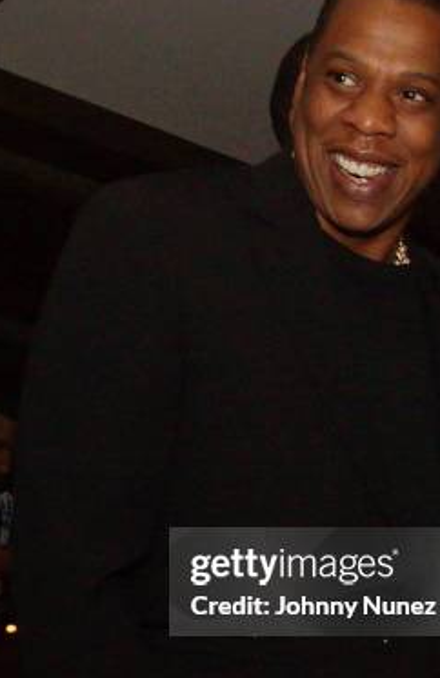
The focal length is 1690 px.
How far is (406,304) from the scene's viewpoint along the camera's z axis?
164cm

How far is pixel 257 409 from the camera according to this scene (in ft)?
4.79

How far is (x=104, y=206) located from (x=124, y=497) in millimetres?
260

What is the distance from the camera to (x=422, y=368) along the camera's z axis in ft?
5.19

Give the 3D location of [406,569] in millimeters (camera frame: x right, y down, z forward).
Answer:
(163, 202, 1475)

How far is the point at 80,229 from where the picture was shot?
1.47 m

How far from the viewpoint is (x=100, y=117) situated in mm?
5260

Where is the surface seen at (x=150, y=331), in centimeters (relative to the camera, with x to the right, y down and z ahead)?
(-6, -1, 143)

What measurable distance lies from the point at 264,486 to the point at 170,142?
4.09 metres

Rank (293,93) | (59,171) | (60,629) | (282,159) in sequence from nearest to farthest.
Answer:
(60,629) → (282,159) → (293,93) → (59,171)

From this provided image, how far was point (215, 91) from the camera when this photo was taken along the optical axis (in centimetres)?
508

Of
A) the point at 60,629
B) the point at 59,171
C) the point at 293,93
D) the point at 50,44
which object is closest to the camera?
the point at 60,629

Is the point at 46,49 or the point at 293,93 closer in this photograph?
the point at 293,93

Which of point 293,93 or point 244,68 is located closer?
point 293,93

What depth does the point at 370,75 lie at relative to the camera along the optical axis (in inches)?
63.5

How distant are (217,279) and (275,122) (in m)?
0.64

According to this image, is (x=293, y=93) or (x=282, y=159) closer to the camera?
(x=282, y=159)

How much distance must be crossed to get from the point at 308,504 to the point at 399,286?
29 centimetres

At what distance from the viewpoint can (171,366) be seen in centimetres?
143

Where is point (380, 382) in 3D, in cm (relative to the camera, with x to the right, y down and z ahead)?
(15, 4, 154)

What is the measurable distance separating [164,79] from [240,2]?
598 mm

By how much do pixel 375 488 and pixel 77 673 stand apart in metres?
0.31

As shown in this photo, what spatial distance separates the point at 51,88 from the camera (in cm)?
508
